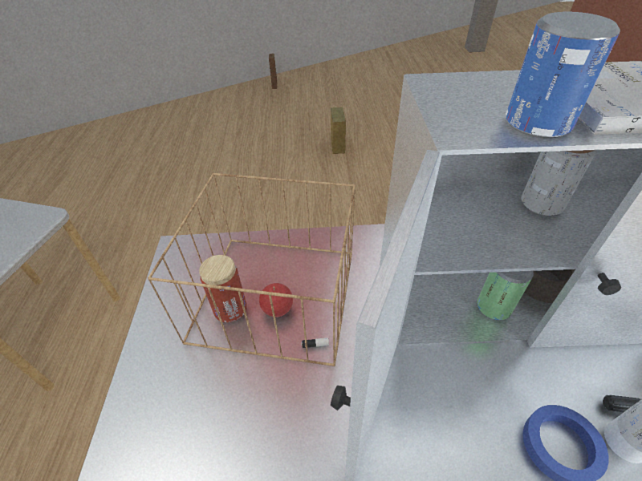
Estimate the camera's range to the battery at (315, 342). -> 71.5 cm
Estimate the camera's range to the can at (502, 293). -> 69.0 cm
Estimate the camera's range to the spot at pixel (481, 189). -> 70.4 cm
Estimate the camera's range to the spot at pixel (248, 426). -> 62.5 cm
Estimate the camera's range to the spot at pixel (557, 357). -> 69.8 cm
Estimate the camera's range to the spot at pixel (143, 313). -> 78.6 cm
which is deeper the spot at pixel (47, 253) or the spot at pixel (424, 321) -> The spot at pixel (47, 253)
What's the straight distance from the spot at pixel (47, 253) over to the battery at (315, 342)? -> 162.9 cm
